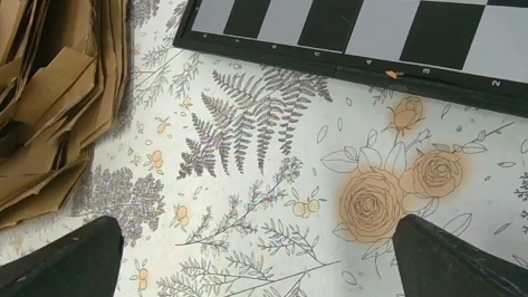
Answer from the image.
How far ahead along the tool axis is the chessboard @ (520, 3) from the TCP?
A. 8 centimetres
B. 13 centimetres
B. 13 centimetres
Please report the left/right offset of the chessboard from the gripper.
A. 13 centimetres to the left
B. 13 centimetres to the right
B. 13 centimetres to the right
